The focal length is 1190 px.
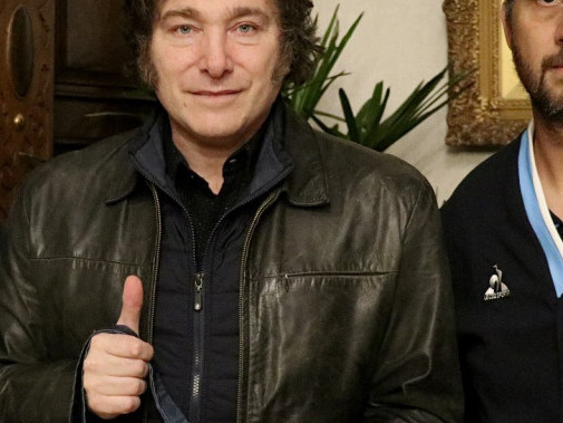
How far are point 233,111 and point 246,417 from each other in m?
0.47

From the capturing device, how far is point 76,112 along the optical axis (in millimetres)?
3393

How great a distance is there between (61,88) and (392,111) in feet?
3.58

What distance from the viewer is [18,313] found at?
6.33 ft

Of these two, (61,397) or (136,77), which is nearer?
(61,397)

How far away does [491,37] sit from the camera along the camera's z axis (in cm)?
364

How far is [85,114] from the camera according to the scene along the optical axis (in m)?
3.43

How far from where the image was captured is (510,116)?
363 cm

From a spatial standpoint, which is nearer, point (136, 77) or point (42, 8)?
point (136, 77)

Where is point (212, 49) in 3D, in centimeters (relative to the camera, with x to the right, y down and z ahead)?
(-11, -25, 183)

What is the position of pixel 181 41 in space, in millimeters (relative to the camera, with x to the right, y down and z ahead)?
(-159, -269, 1873)

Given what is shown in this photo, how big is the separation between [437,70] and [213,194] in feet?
6.49

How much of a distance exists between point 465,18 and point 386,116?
434 mm

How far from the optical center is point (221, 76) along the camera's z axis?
184 centimetres

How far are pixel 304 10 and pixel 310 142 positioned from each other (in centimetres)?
23

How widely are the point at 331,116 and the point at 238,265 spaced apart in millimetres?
1616

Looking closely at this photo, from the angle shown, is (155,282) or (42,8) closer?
(155,282)

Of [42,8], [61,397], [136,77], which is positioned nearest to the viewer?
[61,397]

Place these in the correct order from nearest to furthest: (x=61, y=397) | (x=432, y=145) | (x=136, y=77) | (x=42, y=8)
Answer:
(x=61, y=397) < (x=136, y=77) < (x=42, y=8) < (x=432, y=145)

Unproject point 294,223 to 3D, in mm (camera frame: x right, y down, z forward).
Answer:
(21, 19, 1872)

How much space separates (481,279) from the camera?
78.3 inches

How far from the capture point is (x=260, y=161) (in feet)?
6.25

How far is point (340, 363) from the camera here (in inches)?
72.7
